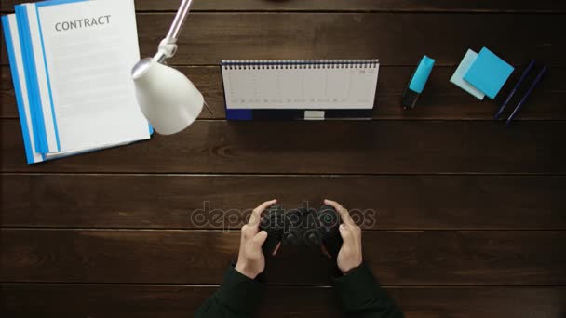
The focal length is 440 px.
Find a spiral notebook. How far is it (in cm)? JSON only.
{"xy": [300, 89], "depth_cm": 87.2}
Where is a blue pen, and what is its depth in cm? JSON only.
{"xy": [515, 89], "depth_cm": 93.1}
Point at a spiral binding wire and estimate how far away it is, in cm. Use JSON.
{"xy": [300, 64], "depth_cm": 83.4}
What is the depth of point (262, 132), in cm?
94.5
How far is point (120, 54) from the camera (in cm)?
93.4
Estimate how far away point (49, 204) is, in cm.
97.0
